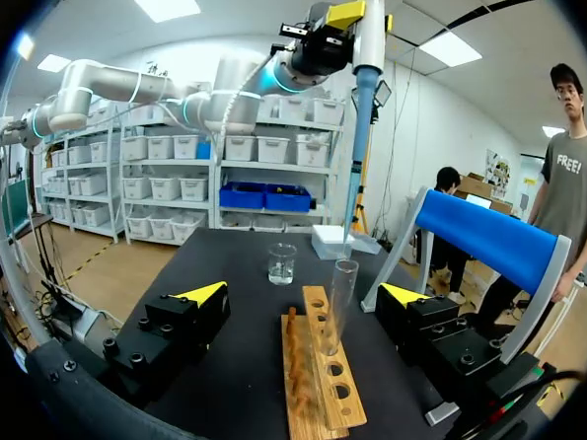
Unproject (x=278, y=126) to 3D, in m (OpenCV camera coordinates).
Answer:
(-0.169, -1.004, 2.092)

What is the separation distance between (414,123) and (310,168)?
182.4cm

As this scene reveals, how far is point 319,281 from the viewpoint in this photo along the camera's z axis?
500 mm

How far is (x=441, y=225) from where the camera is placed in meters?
0.268

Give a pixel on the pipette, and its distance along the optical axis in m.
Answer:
(366, 71), 0.124 m

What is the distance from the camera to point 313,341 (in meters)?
0.223

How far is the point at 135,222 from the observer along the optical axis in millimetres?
1807

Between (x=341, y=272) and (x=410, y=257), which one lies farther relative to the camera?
(x=410, y=257)

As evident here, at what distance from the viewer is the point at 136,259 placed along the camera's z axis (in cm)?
166.4

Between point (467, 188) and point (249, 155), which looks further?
point (467, 188)

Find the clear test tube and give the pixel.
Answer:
(339,303)

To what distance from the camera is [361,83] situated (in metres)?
0.130

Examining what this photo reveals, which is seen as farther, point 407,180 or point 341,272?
point 407,180

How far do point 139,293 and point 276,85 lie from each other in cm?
173.2

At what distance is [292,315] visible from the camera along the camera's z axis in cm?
29.6

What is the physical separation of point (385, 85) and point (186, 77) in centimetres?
226.9

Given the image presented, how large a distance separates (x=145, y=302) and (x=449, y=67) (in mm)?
3436

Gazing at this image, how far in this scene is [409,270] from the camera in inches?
81.22

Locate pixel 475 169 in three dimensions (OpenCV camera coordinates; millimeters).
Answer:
(3253, -894, 2602)
